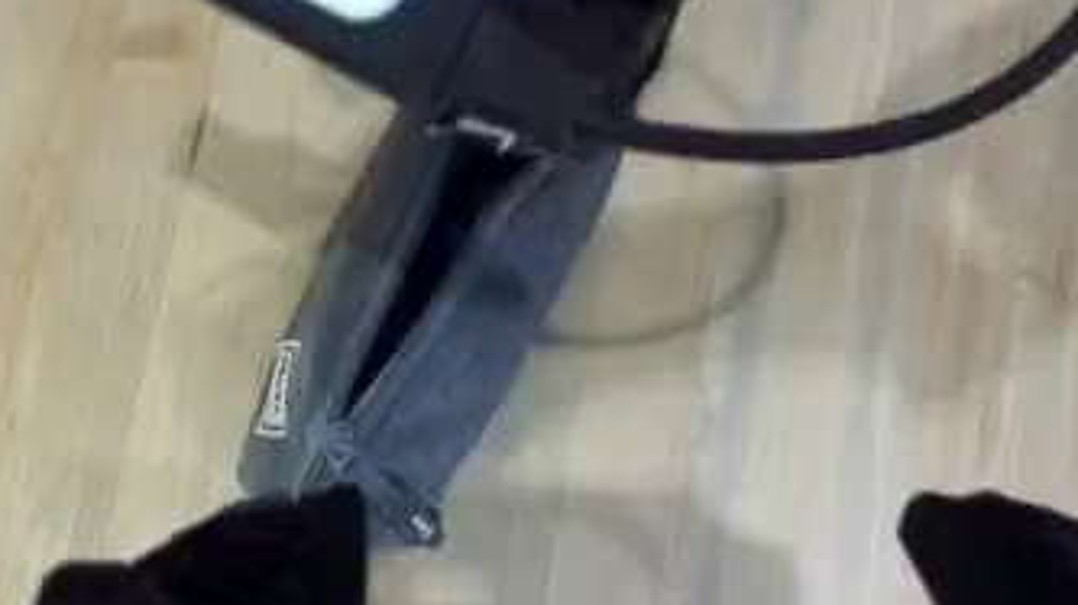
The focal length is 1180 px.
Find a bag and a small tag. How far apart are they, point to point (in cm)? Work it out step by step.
Bag: pixel (467, 218), depth ≈ 41.8 cm
Small tag: pixel (273, 418), depth ≈ 44.0 cm
Gap across the image ≈ 10.0 cm
Depth gap = 44.0 - 41.8 = 2.2 cm
Straight-line distance = √(gap across the image² + depth gap²) = √(10.0² + 2.2²) = 10.2 cm
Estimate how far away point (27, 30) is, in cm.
52.7
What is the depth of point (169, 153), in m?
0.513
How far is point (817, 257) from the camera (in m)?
0.483
